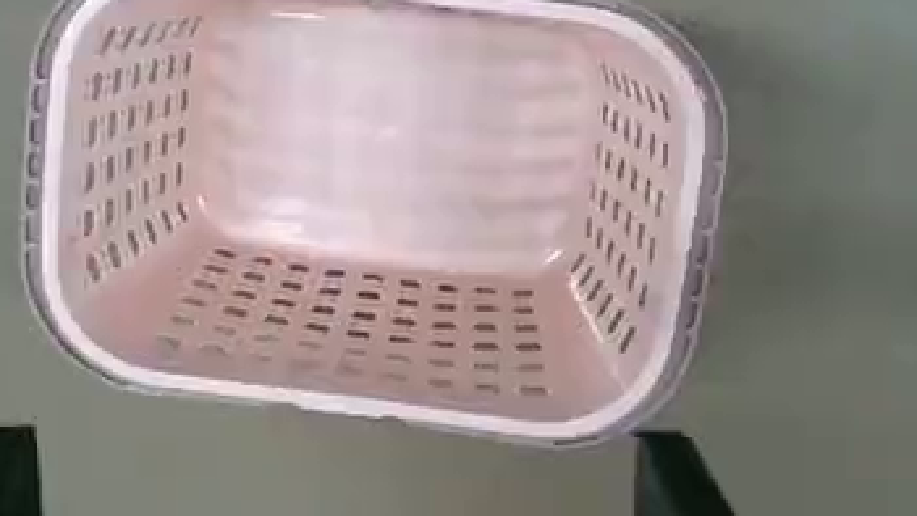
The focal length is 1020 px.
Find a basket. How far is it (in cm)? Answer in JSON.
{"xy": [420, 200], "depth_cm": 61.3}
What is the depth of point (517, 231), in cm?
61.2
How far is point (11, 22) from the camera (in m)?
0.62
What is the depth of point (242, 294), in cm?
55.8
